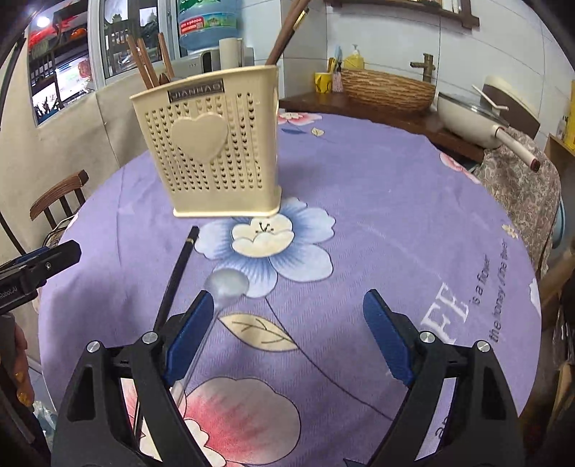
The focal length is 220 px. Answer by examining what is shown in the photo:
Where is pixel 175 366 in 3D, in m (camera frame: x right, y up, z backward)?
(-0.041, -0.049, -0.062)

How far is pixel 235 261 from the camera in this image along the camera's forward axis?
199 mm

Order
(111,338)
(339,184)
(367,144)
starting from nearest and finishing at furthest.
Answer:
(111,338) < (339,184) < (367,144)

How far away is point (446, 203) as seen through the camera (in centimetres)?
24.4

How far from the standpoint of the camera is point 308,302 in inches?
6.57

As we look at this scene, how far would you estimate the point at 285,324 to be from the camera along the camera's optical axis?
6.08 inches

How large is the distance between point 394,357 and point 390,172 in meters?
0.291

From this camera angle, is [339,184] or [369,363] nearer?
[369,363]

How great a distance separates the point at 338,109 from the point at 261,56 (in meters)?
0.447

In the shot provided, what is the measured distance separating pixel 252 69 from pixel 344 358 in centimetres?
21.9

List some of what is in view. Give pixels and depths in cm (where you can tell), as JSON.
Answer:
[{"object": "woven bowl", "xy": [387, 89], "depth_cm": 55.7}, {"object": "patterned cloth", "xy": [521, 186]}, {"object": "cream perforated utensil holder", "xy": [211, 143], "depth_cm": 18.1}, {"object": "purple flowered tablecloth", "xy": [395, 215], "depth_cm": 23.1}, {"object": "clear spoon", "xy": [226, 283]}, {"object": "white pan", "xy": [478, 118]}]

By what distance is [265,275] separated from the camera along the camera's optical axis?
187 mm

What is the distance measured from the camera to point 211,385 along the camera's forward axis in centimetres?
11.9

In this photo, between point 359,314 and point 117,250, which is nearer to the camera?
point 359,314

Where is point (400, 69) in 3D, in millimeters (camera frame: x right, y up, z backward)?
(548, 787, -753)

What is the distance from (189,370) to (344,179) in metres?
0.283

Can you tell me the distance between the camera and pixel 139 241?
0.221 meters

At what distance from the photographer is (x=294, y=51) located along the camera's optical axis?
726mm
